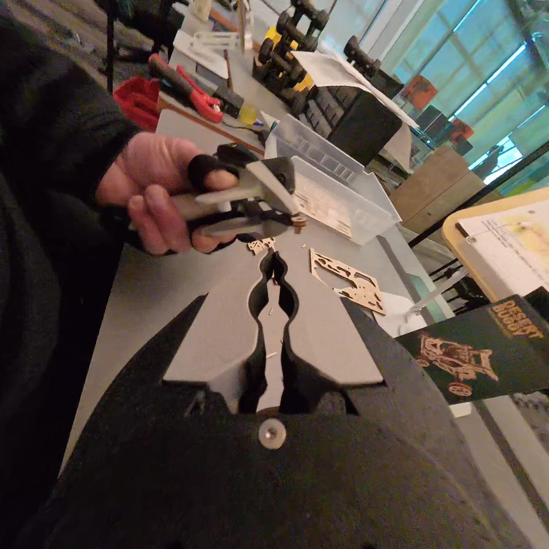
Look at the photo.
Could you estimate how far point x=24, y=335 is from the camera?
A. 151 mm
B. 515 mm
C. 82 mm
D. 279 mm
A.
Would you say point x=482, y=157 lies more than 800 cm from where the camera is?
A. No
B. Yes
A.
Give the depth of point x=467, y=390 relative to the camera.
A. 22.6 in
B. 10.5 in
B.
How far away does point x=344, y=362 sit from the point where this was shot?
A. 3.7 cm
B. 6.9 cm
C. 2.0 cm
B.
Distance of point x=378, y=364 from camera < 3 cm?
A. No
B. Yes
A.
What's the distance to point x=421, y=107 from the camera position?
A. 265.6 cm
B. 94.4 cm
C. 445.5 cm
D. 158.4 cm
C.
